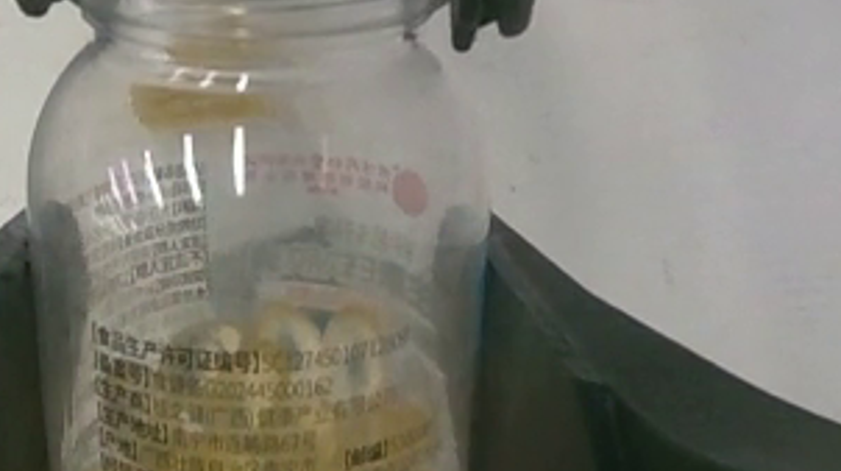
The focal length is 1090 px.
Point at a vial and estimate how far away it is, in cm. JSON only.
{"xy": [260, 199], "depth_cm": 10.3}
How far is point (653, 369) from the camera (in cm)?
9.0
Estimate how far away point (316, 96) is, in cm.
10.2
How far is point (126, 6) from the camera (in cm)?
10.3
